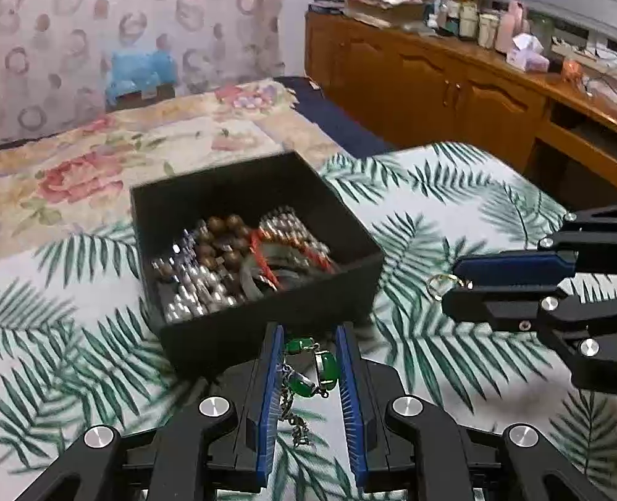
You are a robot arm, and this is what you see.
Q: depth check: the palm-leaf cloth seen at <435, 376> vs the black open box seen at <213, 197>, which is farther
A: black open box
Q: Tell me if the wooden cabinet seen at <466, 92> is nearer to the camera than 920 millimetres.
A: No
Q: Is it the case that the surface at <296, 34> is closer to the camera than the floral cover seen at <96, 172>?
A: No
Q: In this picture, how far from the camera is the surface at <277, 215>, in millimeters? No need to be exact. Number only.
A: 305
Q: Which is the closer of the two, the surface at <513, 430> or the surface at <96, 318>?
A: surface at <513, 430>
Q: distance from the wooden cabinet seen at <466, 92> to the black open box seen at <213, 197>, in millimeters? No need to be exact. Number only.
A: 1302
